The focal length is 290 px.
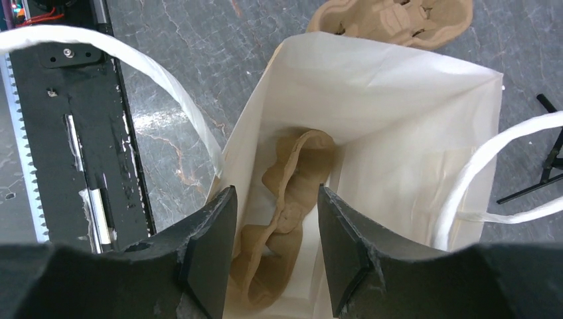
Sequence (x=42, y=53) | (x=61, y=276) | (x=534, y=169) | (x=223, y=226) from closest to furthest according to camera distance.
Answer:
(x=61, y=276) → (x=223, y=226) → (x=42, y=53) → (x=534, y=169)

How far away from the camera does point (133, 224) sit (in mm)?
364

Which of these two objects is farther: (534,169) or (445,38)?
(534,169)

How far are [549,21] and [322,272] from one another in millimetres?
546

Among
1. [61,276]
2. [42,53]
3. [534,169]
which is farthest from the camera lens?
[534,169]

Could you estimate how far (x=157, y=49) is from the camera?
377mm

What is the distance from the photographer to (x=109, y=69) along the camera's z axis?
36.7cm

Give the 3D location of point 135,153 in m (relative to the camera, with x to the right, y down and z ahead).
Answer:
(-0.188, -0.010, 0.372)

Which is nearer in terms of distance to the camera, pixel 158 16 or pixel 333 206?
pixel 333 206

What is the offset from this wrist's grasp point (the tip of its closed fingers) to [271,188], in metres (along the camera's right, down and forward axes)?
(-0.009, 0.017, 0.198)

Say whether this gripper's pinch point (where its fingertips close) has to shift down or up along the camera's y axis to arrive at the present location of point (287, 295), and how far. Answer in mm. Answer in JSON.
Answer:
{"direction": "down", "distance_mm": 165}

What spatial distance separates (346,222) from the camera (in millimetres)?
96

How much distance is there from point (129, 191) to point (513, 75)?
1.965 feet

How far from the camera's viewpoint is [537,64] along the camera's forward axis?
0.462m

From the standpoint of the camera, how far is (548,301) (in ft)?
0.100

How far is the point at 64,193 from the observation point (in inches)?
13.78

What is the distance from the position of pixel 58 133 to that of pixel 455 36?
51.2 cm

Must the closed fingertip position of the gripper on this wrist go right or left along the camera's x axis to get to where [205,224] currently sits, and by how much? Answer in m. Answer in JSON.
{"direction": "left", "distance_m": 0.023}

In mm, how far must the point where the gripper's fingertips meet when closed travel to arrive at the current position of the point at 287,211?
205

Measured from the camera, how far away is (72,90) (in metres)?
0.356

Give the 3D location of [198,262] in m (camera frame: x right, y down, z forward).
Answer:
(-0.022, 0.028, 0.079)

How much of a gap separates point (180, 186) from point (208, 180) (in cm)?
3.6

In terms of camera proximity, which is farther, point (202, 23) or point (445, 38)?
point (202, 23)

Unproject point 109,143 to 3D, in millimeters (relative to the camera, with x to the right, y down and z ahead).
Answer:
(-218, -22, 363)

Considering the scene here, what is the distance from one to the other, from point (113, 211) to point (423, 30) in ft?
1.567

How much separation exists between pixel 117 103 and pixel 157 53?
0.084 m

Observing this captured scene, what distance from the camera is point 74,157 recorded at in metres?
0.352
